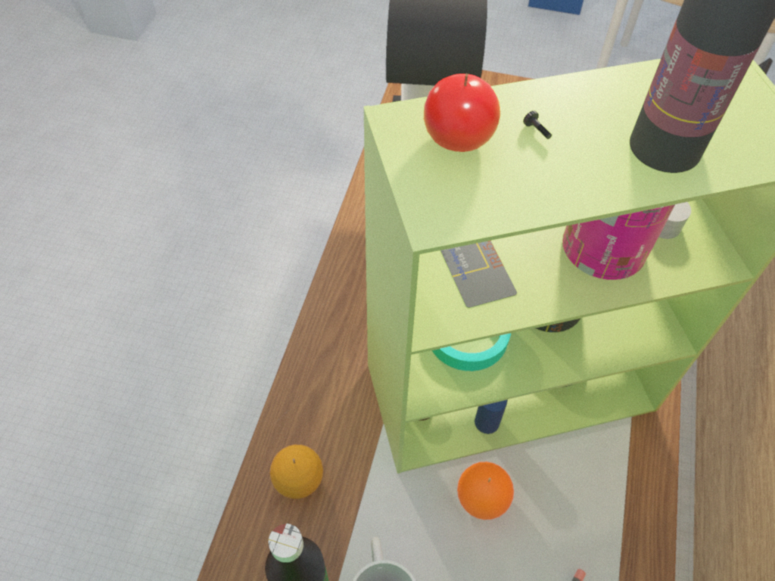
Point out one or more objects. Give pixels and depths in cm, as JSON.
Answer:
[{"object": "mug", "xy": [382, 567], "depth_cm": 77.7}, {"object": "card", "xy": [478, 273], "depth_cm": 72.2}]

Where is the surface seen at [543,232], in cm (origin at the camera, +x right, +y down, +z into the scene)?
(16.2, -6.0, 75.4)

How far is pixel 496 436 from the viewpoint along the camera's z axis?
37.72 inches

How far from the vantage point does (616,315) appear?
2.895 ft

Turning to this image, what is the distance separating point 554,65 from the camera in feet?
7.829

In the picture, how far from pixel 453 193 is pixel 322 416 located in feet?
1.618

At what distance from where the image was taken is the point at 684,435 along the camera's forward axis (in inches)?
65.40

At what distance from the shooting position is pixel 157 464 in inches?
63.20

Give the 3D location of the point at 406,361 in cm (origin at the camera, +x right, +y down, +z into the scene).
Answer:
(1.8, 6.7, 68.4)

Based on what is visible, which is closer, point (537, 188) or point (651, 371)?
point (537, 188)

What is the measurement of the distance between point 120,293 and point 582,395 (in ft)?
4.241

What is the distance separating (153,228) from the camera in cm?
197.8

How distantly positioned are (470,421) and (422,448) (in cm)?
7.5

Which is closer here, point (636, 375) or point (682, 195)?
point (682, 195)

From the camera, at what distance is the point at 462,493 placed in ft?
2.868

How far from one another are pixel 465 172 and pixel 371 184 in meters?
0.116

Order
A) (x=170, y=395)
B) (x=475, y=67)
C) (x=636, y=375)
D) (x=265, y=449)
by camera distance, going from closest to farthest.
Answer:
(x=475, y=67)
(x=265, y=449)
(x=636, y=375)
(x=170, y=395)

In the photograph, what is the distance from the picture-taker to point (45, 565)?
58.33 inches
